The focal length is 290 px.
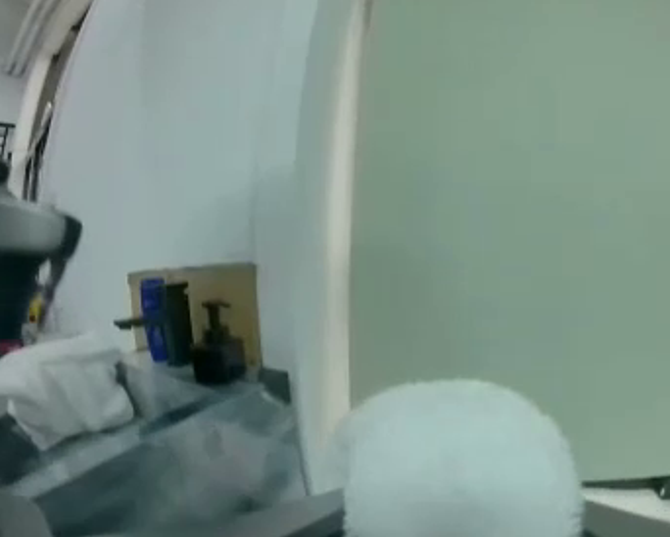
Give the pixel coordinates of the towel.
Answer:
(461, 502)

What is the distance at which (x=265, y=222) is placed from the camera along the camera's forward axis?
0.597m

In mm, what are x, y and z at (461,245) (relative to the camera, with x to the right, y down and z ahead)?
(258, -55, 586)

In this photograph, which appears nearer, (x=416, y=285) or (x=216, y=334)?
(x=216, y=334)

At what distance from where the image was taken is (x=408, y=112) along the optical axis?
650 mm

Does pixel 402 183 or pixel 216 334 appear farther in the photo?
pixel 402 183

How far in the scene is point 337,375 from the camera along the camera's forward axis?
2.143ft

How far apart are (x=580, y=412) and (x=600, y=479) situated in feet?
0.701

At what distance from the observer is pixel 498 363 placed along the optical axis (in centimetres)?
54.0

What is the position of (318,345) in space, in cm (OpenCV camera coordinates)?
(-3.8, 15.7, 61.1)

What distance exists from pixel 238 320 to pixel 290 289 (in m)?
0.142

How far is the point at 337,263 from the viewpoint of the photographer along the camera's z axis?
66.6 centimetres

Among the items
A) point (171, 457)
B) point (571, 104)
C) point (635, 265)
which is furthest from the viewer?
point (571, 104)

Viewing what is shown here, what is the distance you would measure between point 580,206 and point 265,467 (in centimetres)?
79.7

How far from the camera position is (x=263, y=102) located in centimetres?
65.4

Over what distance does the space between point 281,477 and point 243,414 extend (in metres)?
0.169

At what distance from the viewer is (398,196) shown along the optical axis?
25.73 inches

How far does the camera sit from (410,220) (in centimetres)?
64.0
